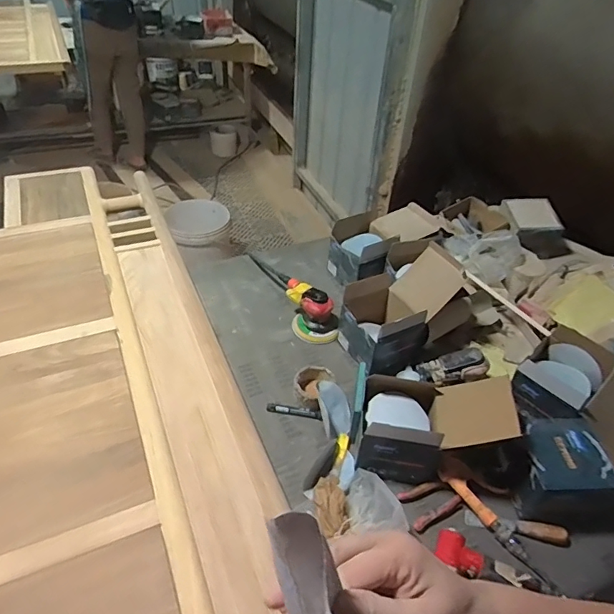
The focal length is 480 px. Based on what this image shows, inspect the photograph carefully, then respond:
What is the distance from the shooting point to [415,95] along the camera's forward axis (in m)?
2.43

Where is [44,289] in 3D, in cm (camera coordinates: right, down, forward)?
(-64.3, -4.3, 116.8)

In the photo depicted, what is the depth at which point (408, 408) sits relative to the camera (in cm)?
90.8

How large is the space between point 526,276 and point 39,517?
4.146 feet

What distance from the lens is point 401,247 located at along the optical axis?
1.30 metres

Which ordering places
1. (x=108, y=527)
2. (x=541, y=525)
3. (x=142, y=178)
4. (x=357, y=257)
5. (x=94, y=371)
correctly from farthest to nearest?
(x=142, y=178), (x=357, y=257), (x=94, y=371), (x=541, y=525), (x=108, y=527)

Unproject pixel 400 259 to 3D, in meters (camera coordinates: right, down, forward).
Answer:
(0.258, -0.131, 1.319)

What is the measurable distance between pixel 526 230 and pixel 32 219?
1.50 m

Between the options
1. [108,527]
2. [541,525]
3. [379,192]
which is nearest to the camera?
[108,527]

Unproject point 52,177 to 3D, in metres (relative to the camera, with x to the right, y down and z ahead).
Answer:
(-0.836, -0.424, 1.571)

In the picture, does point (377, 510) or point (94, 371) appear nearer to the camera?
point (377, 510)

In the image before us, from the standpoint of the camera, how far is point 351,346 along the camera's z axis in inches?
44.04

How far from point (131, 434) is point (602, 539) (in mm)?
860

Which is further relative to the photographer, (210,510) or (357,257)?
(357,257)

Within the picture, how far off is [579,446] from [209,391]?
688 millimetres

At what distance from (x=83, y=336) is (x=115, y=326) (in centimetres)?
6.9

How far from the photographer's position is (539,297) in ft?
4.32

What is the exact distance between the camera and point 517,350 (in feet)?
3.99

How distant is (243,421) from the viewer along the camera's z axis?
36.02 inches

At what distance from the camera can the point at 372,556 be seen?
30.3 centimetres

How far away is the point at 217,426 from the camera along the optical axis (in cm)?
90.0

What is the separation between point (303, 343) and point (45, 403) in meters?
0.55

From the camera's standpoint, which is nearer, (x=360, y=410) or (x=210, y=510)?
(x=210, y=510)
